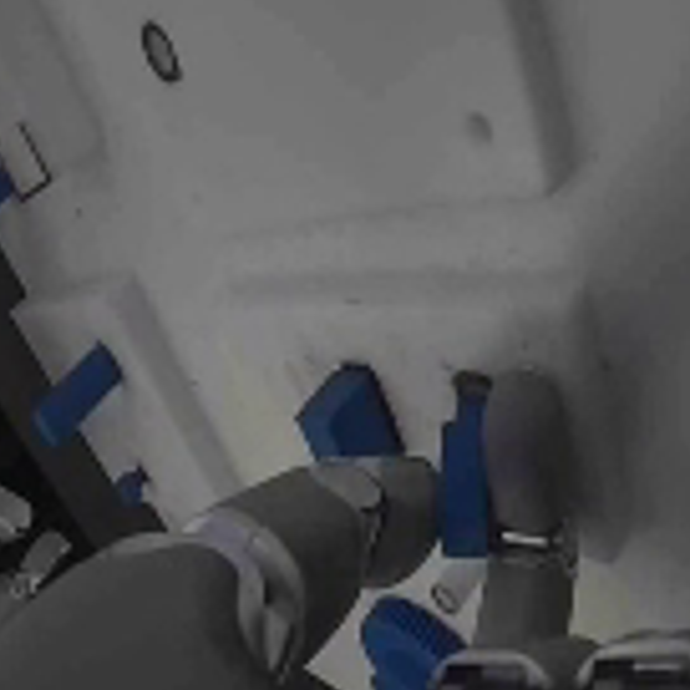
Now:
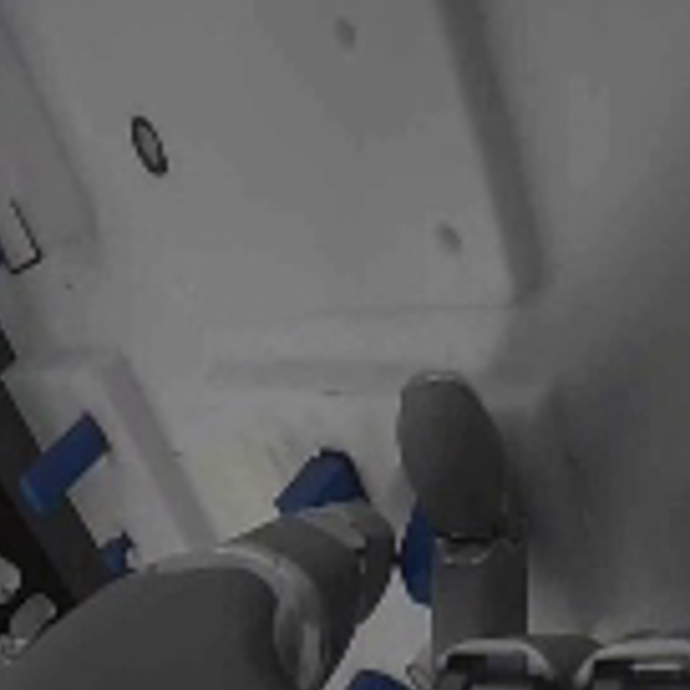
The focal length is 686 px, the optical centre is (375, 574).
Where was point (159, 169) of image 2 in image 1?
[172, 77]
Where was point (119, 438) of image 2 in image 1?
[132, 367]
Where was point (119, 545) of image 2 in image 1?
[134, 479]
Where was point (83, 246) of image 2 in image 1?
[93, 167]
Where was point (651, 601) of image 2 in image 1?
[685, 518]
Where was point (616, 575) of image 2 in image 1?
[648, 492]
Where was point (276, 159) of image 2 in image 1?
[294, 58]
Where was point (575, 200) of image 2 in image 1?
[611, 92]
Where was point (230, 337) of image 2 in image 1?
[246, 252]
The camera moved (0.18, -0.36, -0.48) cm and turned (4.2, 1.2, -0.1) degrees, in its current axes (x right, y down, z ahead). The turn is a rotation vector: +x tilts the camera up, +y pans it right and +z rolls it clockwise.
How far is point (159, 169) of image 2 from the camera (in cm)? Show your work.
Same point in image 1: (172, 77)
Lens distortion: too large to triangulate
Depth by eye: about 14.4 cm
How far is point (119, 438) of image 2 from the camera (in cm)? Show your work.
Same point in image 1: (132, 367)
Lens distortion: too large to triangulate
Depth by eye: about 25.1 cm
